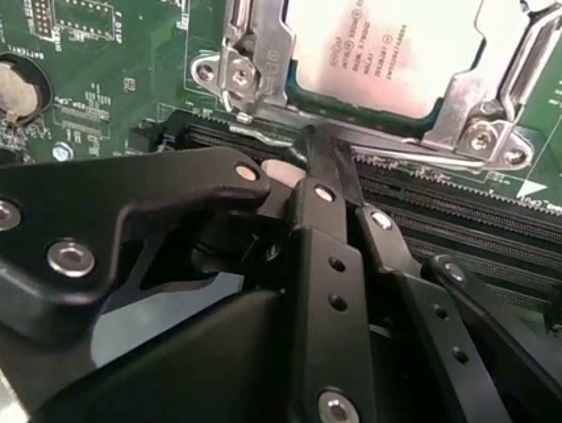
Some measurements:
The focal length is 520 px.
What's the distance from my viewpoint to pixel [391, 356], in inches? around 3.5 in
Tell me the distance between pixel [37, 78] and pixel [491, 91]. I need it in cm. around 14.2 cm
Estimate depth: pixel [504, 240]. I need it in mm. around 168 mm
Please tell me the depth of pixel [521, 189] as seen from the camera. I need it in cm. around 15.7 cm
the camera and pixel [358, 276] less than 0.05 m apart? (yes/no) no
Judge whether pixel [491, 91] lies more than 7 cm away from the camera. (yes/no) yes
